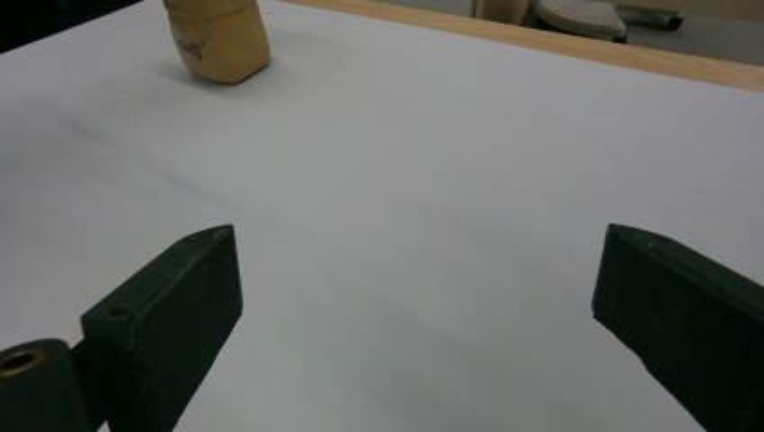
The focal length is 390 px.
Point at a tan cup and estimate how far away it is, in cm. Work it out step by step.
Location: (218, 31)
Opposite edges: (175, 42), (267, 42)
Size in the image = 267 - 175 = 92 px
Physical size: about 7.6 cm
Distance from the camera = focal length * physical size / size in the image = 390 * 7.6 / 92 = 32.2 cm
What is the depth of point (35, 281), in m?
0.211
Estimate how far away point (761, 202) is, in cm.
21.7
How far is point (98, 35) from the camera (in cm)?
45.6
